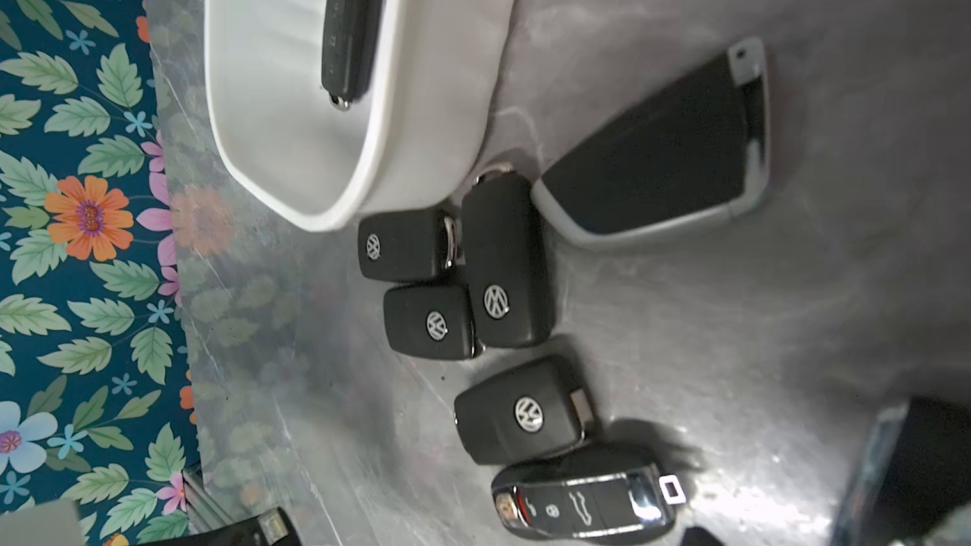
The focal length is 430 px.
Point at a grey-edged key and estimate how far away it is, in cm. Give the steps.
Position in the image: (666, 150)
Edges: (637, 104), (710, 222)
Size in pixels = √((710 - 637)² + (222 - 104)²) = 139 px
Actual size ≈ 3.9 cm
Depth = focal length × actual size / size in pixels = 430 × 3.9 / 139 = 12.1 cm
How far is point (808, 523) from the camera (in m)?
0.12
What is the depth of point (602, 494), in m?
0.14
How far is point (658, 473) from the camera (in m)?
0.14
